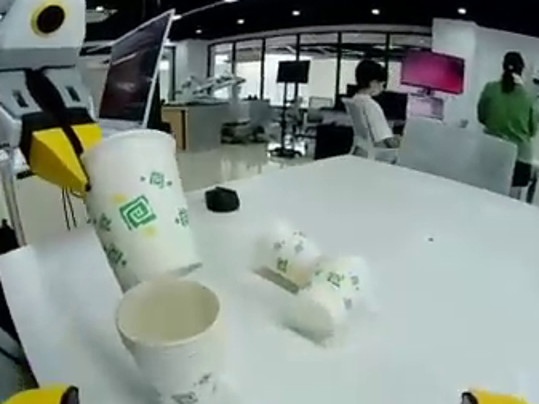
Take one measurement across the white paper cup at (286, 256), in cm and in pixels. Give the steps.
Actual span ≈ 5.8 cm
Edge pixels: (277, 273), (301, 231)
Span in the image = sqrt((301 - 277)^2 + (273 - 231)^2) = 48 px
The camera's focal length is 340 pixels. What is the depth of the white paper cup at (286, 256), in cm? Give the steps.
Distance = focal length * actual span / span in the image = 340 * 5.8 / 48 = 41.1 cm
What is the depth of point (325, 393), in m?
0.26
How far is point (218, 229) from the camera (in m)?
0.57
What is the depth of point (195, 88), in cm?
505.4
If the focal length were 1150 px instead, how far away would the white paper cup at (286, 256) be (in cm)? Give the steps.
Distance = focal length * actual span / span in the image = 1150 * 5.8 / 48 = 139.0 cm
